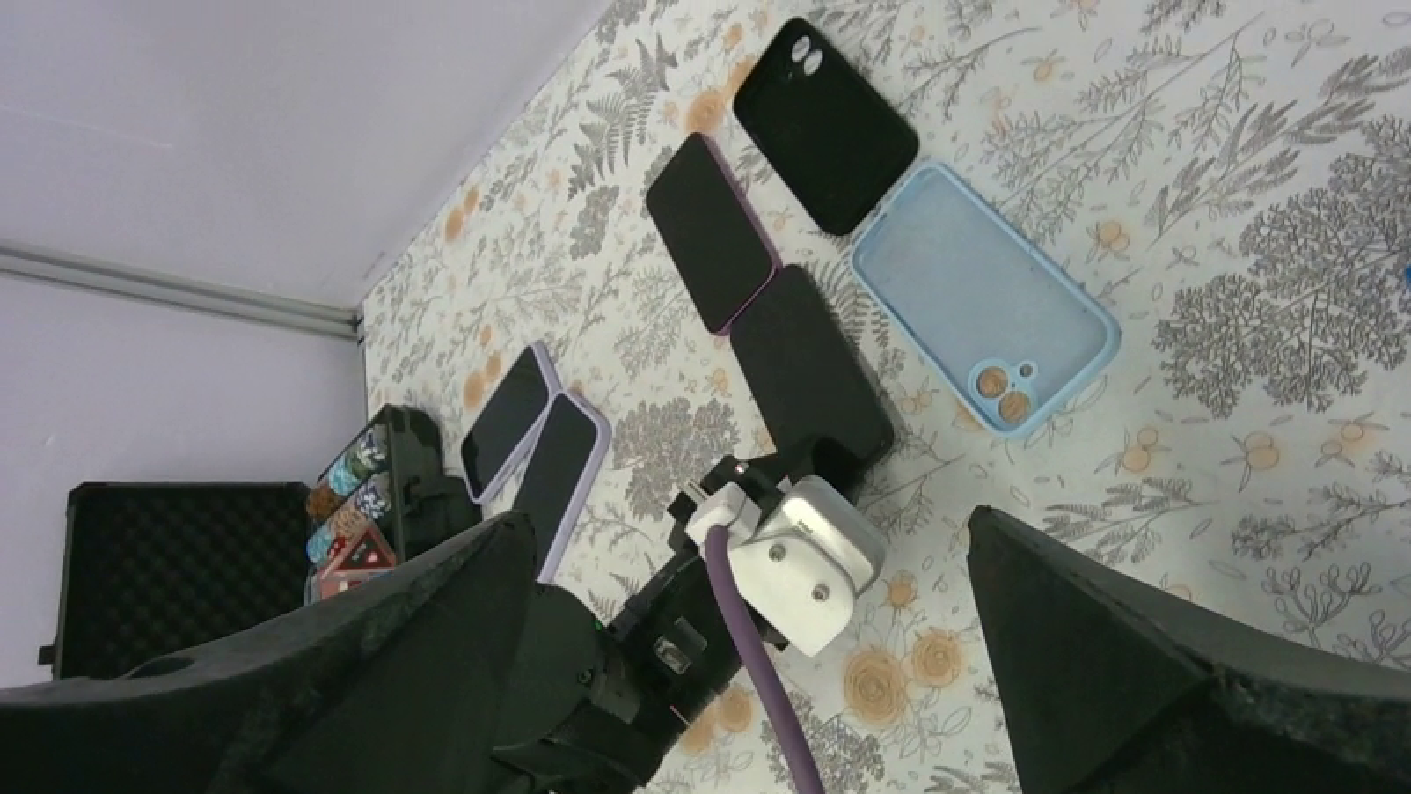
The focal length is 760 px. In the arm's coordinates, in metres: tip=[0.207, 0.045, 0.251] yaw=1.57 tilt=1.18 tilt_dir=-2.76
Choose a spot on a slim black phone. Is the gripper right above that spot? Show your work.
Slim black phone: pixel (722, 256)
Going straight down, the gripper lands at: (1136, 537)
Error right in the image ≈ -0.245 m
Error up in the image ≈ 0.193 m
Image right, in the arm's axes = (cos(yaw), sin(yaw)) = (cos(1.57), sin(1.57)) = (0.001, 1.000)
Image up, in the arm's axes = (-sin(yaw), cos(yaw)) = (-1.000, 0.001)
Move = error right · image right + error up · image up = -0.245 · (0.001, 1.000) + 0.193 · (-1.000, 0.001) = (-0.193, -0.245) m
Goal = tip + move = (0.207, 0.045) + (-0.193, -0.245) = (0.014, -0.200) m
Distance to move = √((-0.193)² + (-0.245)²) = 0.312 m
Lined up (within 0.02 m)? 0.312 ≥ 0.02, so no
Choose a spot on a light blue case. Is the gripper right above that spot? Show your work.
Light blue case: pixel (977, 294)
Going straight down, the gripper lands at: (1136, 537)
Error right in the image ≈ -0.067 m
Error up in the image ≈ 0.125 m
Image right, in the arm's axes = (cos(yaw), sin(yaw)) = (cos(1.57), sin(1.57)) = (0.001, 1.000)
Image up, in the arm's axes = (-sin(yaw), cos(yaw)) = (-1.000, 0.001)
Move = error right · image right + error up · image up = -0.067 · (0.001, 1.000) + 0.125 · (-1.000, 0.001) = (-0.125, -0.067) m
Goal = tip + move = (0.207, 0.045) + (-0.125, -0.067) = (0.082, -0.022) m
Distance to move = √((-0.125)² + (-0.067)²) = 0.142 m
Lined up (within 0.02 m)? 0.142 ≥ 0.02, so no
